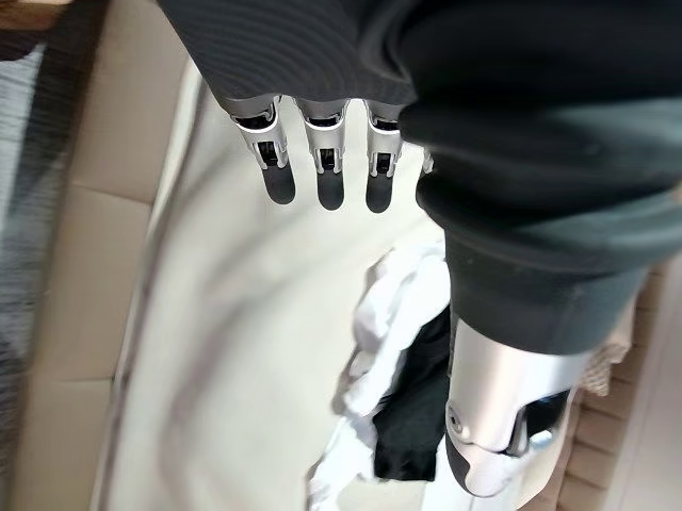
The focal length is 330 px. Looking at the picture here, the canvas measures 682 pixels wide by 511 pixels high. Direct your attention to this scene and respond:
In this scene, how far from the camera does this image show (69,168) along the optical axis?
0.37 meters

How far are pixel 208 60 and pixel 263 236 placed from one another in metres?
0.29

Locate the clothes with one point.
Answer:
(411, 394)

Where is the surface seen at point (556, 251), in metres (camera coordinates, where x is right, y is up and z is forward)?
(0.032, 0.004, 0.053)

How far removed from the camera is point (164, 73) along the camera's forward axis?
38.0 cm

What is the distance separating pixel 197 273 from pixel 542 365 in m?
0.37

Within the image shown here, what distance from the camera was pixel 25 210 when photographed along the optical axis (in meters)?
0.48

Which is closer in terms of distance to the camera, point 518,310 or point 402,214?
point 518,310

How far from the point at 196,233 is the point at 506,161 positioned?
370 mm

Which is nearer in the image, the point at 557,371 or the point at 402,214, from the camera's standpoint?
the point at 557,371

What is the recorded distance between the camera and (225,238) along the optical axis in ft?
1.18

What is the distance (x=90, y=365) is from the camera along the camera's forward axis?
39.2cm

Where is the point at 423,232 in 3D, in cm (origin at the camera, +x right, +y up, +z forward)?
(9.3, 5.6, 43.3)

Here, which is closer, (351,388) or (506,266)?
(506,266)

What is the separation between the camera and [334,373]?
405 millimetres

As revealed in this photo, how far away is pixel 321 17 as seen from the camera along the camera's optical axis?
5.9 cm

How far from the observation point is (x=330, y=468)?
41.5cm
